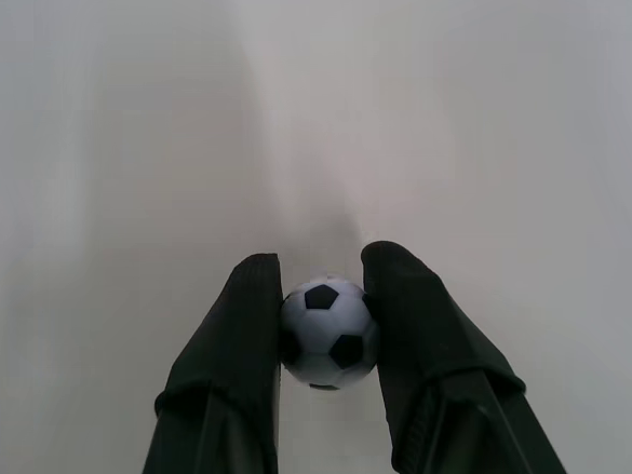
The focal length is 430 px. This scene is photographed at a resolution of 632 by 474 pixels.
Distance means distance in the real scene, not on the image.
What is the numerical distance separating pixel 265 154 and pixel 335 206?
1.10 inches

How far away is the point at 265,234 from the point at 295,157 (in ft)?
0.092

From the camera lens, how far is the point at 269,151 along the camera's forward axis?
0.134 meters

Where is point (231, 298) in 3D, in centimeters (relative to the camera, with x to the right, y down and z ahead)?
(-1.5, 1.1, 7.4)

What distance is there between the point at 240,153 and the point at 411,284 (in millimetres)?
78

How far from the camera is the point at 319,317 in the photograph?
0.080 meters

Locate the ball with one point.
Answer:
(326,346)

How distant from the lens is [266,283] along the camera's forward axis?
0.080 meters

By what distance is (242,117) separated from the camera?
0.451 feet

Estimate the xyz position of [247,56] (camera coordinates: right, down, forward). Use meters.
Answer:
(-0.024, -0.063, 0.146)

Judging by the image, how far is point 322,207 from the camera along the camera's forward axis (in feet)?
0.419

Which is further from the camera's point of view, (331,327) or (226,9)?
(226,9)

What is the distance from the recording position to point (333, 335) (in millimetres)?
78

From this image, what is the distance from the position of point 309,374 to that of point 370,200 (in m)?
0.064

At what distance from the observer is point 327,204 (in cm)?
12.8

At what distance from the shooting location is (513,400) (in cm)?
6.3

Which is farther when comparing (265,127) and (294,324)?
(265,127)
